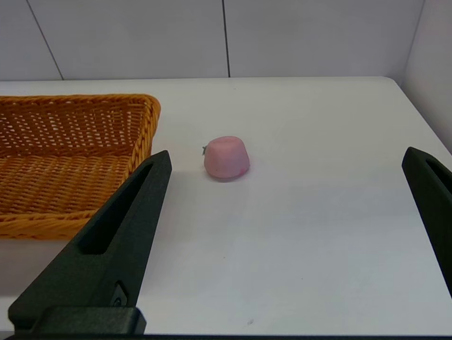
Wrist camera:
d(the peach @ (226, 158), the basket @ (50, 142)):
0.286 m
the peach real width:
0.064 m
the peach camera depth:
0.426 m
